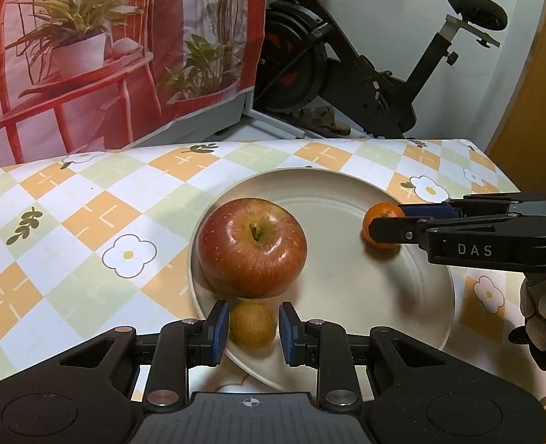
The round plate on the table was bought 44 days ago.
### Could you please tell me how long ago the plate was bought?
44 days ago

### From the camera, how far is the plate near (x=359, y=287)?
218 millimeters.

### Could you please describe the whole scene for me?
A pale round plate holding a red apple and two small orange-coloured fruits sits on a checked, flower-patterned surface. Black gripper fingers reach in from the bottom, and another black gripper reaches in from the right. Behind the table are a panel with a picture of potted plants and what looks like a black exercise bike.

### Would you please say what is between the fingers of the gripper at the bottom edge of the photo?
A small, round, yellow-orange fruit is between its fingers.

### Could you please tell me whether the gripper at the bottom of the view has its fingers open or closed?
Its fingers are apart, with a gap between them.

### Which is nearer to us in this shot, the apple near (x=252, y=247) or the point at (x=412, y=21)?
The apple near (x=252, y=247).

